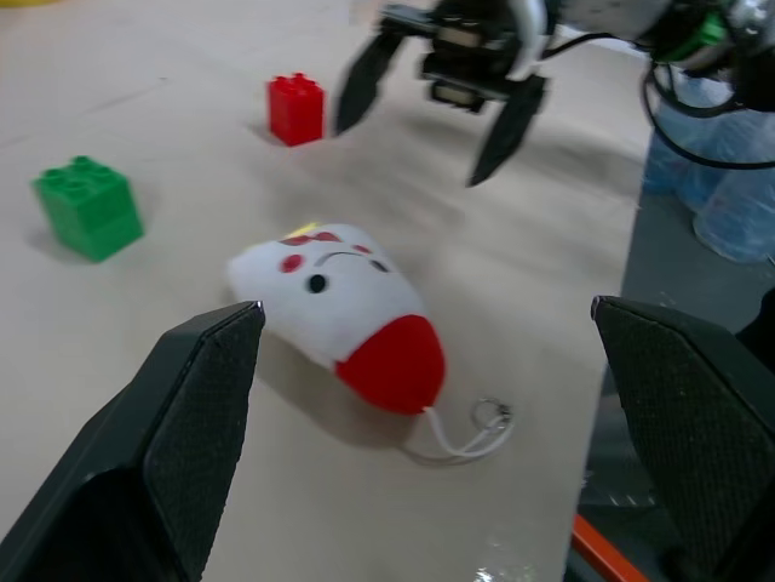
Before I do anything, I need to know how wide the red cube is. A rough figure will do. Spell it out.
Answer:
Four centimetres
Give me the depth of the red cube. A rough figure will do. Spell it out.
Answer:
Thirty-three centimetres
